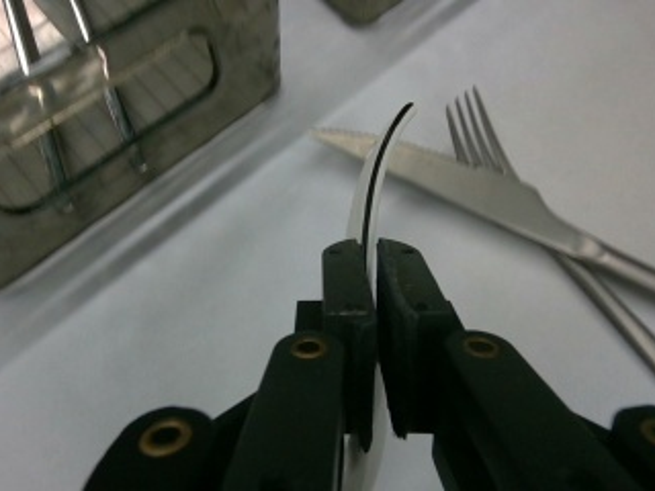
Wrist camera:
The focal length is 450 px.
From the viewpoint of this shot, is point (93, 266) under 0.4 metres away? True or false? True
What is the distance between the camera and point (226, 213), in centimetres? 18 centimetres
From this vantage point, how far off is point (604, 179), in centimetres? 20 centimetres
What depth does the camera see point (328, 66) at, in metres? 0.21 metres
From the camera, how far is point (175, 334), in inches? 7 inches
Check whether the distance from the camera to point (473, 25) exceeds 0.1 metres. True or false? True
